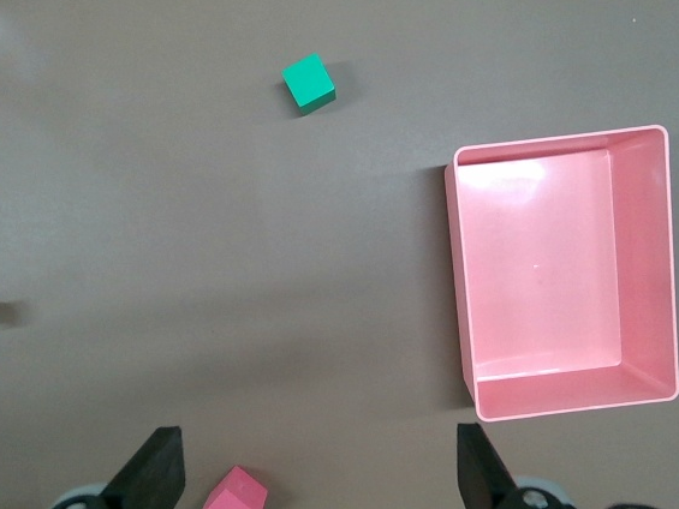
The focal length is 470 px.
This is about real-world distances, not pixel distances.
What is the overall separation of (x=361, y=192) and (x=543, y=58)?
0.293 m

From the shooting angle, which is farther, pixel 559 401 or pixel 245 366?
pixel 245 366

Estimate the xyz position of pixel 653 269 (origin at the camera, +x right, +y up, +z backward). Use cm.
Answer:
(38.2, -1.8, -55.1)

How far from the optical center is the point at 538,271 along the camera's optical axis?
62.0 cm

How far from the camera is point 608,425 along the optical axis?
63.6 cm

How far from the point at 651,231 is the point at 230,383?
0.575 m

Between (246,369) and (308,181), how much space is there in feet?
0.886

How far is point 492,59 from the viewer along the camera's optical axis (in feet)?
1.957

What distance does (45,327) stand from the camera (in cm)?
64.3

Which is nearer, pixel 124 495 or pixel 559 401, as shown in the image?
pixel 124 495

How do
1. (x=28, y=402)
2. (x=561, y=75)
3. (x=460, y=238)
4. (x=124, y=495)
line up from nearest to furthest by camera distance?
(x=124, y=495), (x=460, y=238), (x=561, y=75), (x=28, y=402)

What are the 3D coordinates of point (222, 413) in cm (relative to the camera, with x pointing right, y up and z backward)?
(-16.3, -22.3, -65.0)

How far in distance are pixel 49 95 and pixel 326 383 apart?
0.529m

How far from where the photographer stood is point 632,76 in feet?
1.946

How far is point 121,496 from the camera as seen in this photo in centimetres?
11.3

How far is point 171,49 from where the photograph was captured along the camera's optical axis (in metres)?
0.606

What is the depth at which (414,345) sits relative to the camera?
63.4 centimetres

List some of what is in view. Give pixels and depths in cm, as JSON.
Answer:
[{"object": "bin", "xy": [655, 273], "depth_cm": 54.7}]
